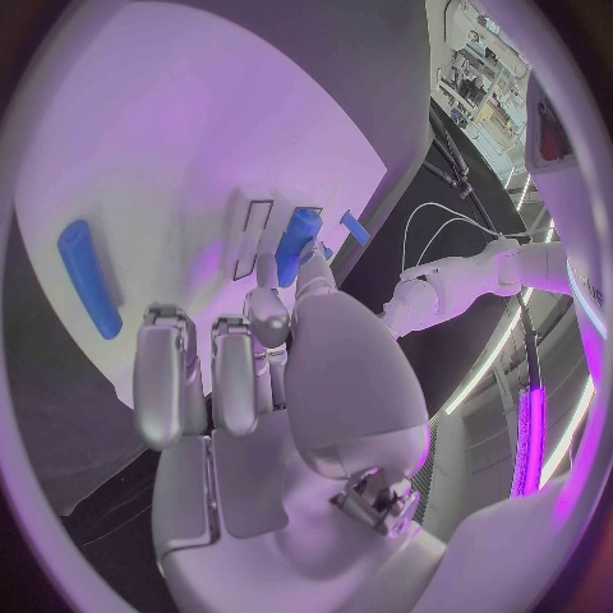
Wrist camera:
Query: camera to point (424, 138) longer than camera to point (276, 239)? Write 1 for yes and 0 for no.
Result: 1
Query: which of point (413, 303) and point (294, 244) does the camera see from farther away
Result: point (413, 303)
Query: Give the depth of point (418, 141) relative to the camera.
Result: around 10.6 inches
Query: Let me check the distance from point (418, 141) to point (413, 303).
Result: around 12.0 inches
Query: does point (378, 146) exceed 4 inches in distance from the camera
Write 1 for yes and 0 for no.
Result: 1
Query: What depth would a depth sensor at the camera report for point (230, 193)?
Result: around 3.4 inches
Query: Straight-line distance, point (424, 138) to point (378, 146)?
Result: around 12.6 inches
